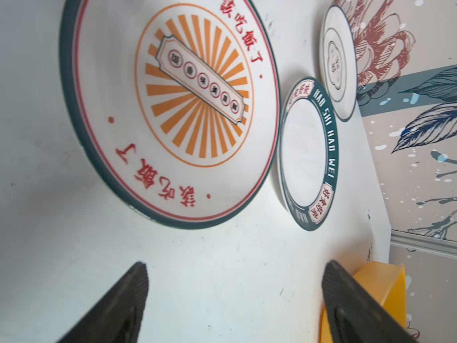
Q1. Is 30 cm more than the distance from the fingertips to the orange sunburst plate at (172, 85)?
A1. Yep.

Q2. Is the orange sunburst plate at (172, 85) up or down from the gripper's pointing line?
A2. Up.

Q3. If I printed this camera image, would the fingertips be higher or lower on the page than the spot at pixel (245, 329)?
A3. Higher.

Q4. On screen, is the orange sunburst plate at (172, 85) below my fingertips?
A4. Nope.

